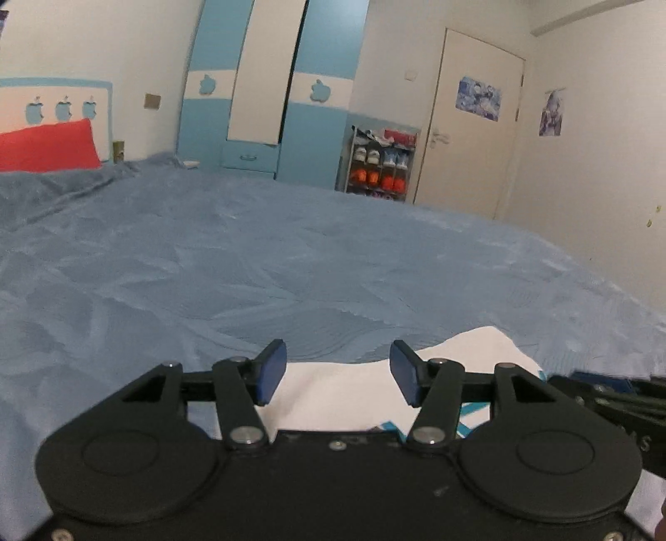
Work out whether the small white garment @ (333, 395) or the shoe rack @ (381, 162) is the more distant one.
The shoe rack.
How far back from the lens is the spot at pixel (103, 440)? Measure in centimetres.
Around 4.6 cm.
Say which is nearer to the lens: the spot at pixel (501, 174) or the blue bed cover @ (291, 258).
The blue bed cover @ (291, 258).
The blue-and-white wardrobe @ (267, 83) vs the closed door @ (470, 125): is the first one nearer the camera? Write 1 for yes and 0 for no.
1
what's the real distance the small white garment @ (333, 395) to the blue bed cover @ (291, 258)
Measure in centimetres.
Around 28.1 cm.
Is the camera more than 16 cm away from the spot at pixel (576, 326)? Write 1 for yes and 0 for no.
1
